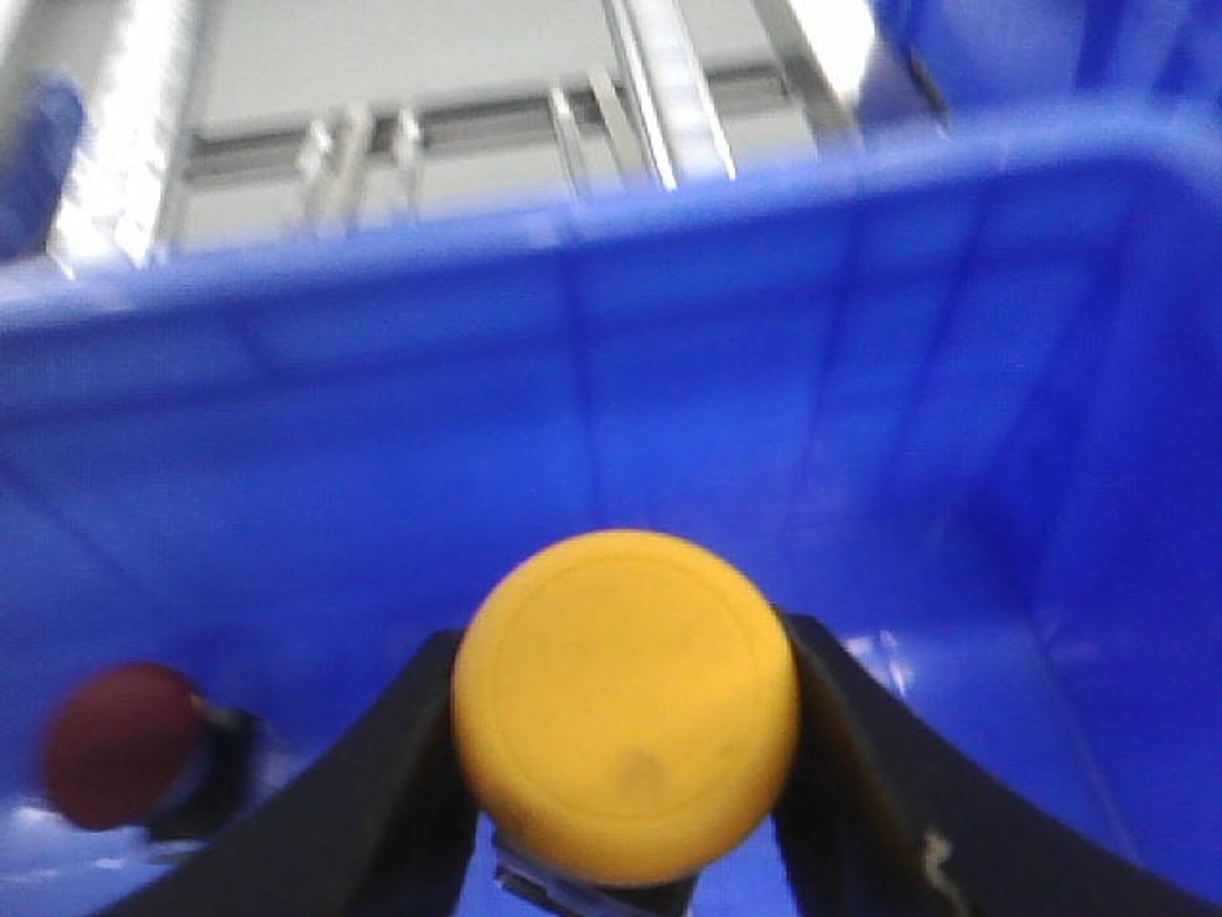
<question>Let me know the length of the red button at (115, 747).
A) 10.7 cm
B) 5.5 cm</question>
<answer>B</answer>
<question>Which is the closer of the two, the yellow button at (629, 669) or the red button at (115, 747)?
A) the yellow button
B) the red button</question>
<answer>A</answer>
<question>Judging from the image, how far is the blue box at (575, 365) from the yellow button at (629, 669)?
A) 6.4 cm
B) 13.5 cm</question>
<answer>B</answer>
